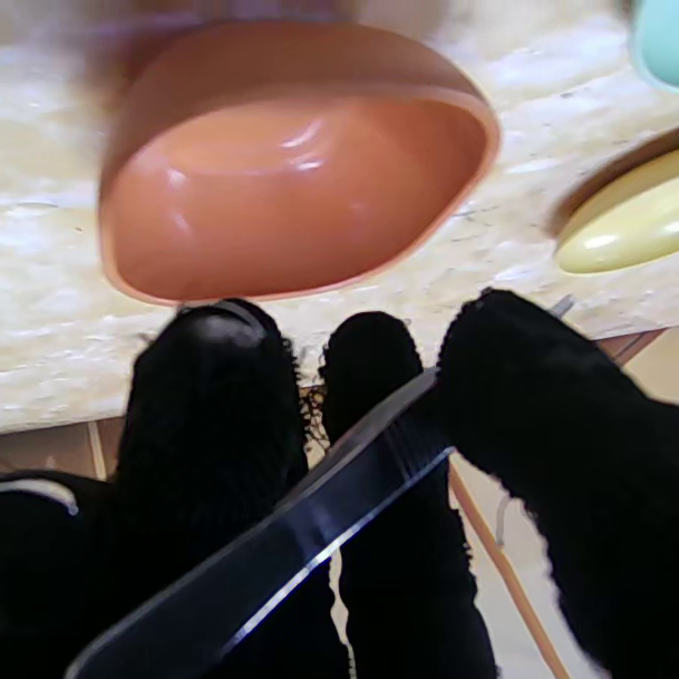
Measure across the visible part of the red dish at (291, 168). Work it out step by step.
Actual size: about 8.6 cm
Opposite edges: (103, 168), (499, 146)
Size in the image = sqrt((499 - 103)^2 + (168 - 146)^2) = 397 px
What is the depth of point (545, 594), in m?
0.496
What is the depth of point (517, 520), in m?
0.514
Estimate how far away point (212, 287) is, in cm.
18.6
